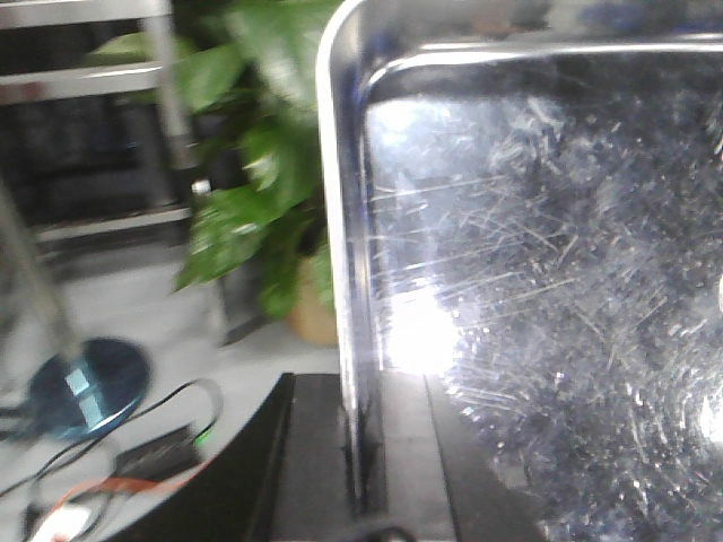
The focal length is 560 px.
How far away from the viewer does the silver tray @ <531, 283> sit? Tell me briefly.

The range from the camera to the silver tray @ <531, 283> is 178 mm.

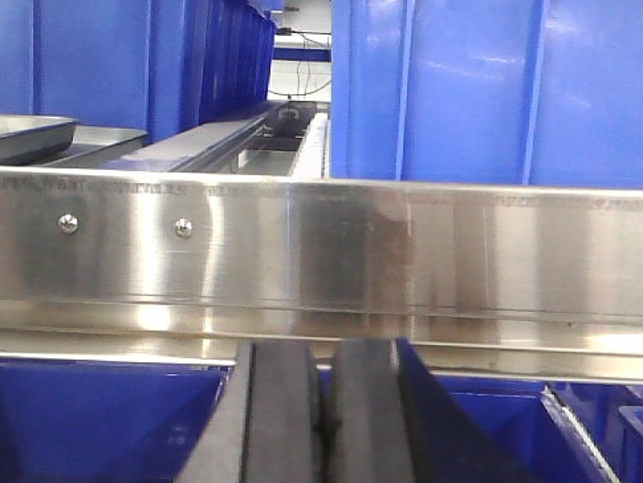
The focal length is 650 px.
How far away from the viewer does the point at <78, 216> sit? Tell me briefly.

The range from the camera to the point at <78, 216> is 315 mm.

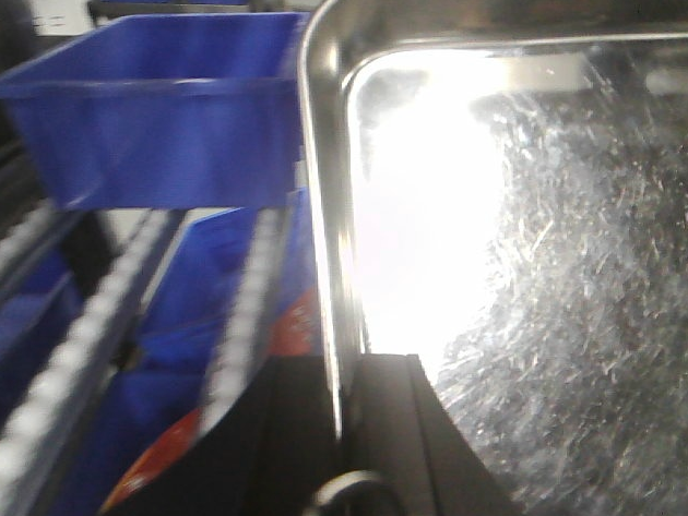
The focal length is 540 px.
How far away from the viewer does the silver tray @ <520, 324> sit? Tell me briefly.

The range from the camera to the silver tray @ <520, 324> is 185 mm.

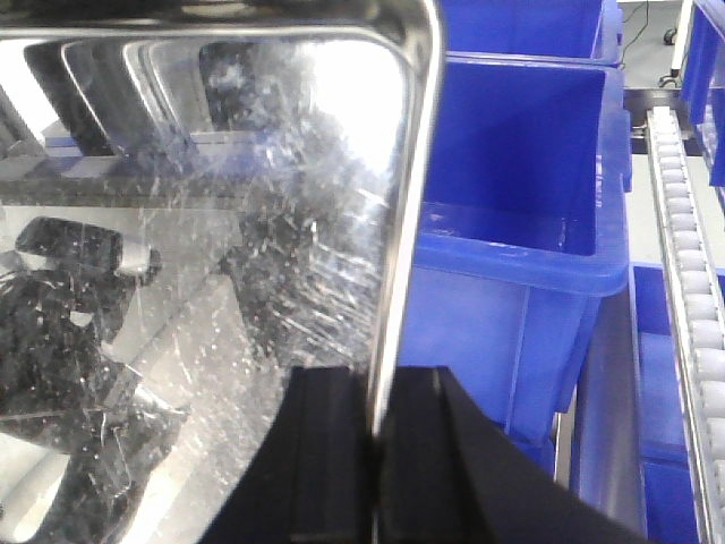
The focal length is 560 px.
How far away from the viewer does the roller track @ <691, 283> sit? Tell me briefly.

The range from the camera to the roller track @ <691, 283> is 548 mm.

